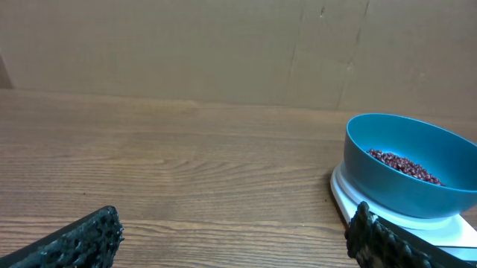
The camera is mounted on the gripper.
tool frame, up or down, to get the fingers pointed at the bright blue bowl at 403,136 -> You'd move down.
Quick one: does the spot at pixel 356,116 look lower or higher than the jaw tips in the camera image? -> In the camera image, the spot at pixel 356,116 appears higher than the jaw tips.
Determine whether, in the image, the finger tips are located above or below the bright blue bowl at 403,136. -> The finger tips appear below the bright blue bowl at 403,136 in the image.
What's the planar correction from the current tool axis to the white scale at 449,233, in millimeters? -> You'd move 248 mm right and 157 mm down.
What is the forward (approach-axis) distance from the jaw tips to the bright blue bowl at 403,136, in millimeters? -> Close to 260 mm.
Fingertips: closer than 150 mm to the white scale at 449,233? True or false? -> false
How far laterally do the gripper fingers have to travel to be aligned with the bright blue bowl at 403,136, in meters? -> Something like 0.253 m right.
